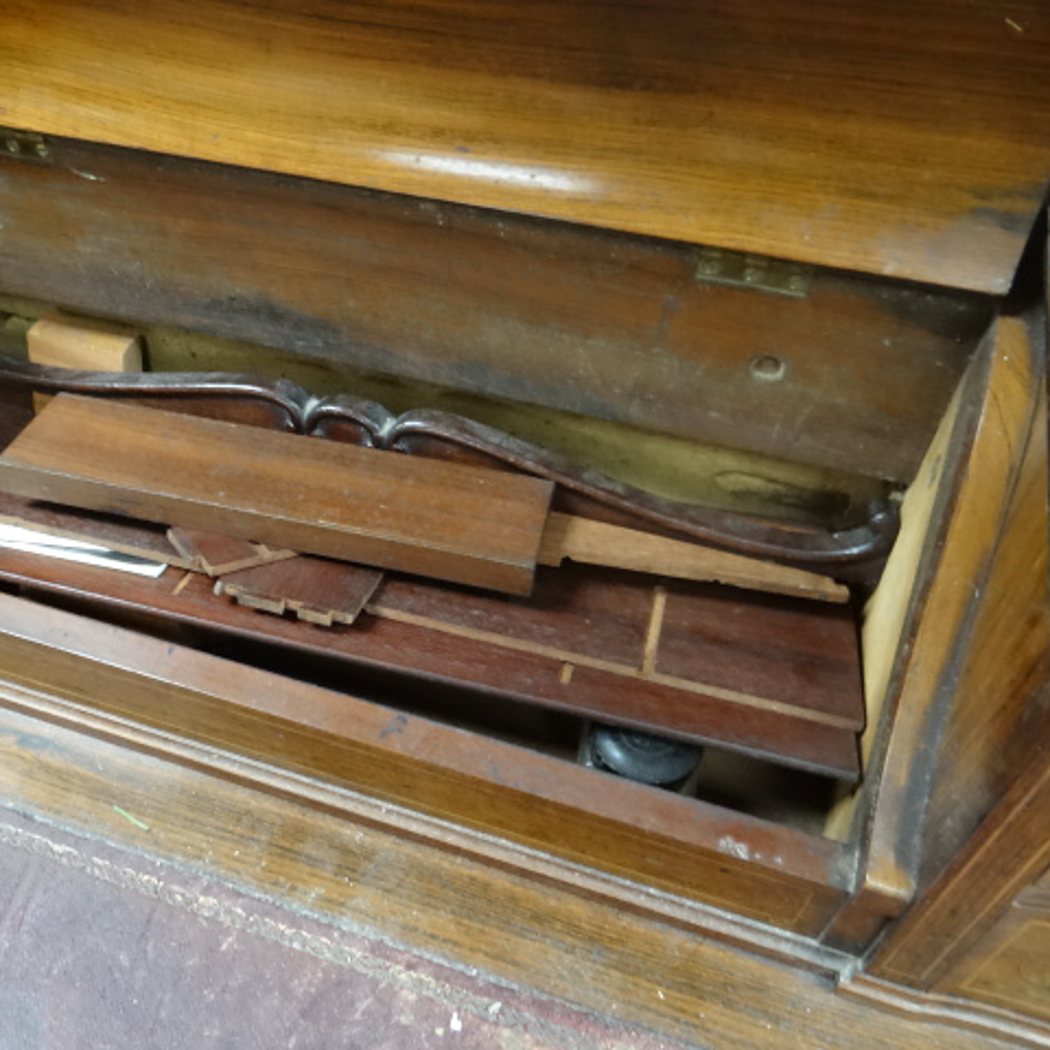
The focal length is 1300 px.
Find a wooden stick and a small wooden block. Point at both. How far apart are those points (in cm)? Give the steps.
Wooden stick: pixel (674, 558), depth ≈ 58.7 cm
Small wooden block: pixel (283, 491), depth ≈ 59.0 cm
Gap in the image plane ≈ 18.0 cm
Depth gap = 59.0 - 58.7 = 0.3 cm
Distance = √(gap in the image plane² + depth gap²) = √(18.0² + 0.3²) = 18.0 cm
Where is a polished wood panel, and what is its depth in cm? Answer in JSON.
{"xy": [316, 736], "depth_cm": 55.3}
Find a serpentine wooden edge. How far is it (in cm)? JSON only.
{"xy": [412, 440], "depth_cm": 60.9}
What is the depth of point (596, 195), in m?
0.519
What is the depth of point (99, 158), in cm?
59.5
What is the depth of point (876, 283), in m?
0.505
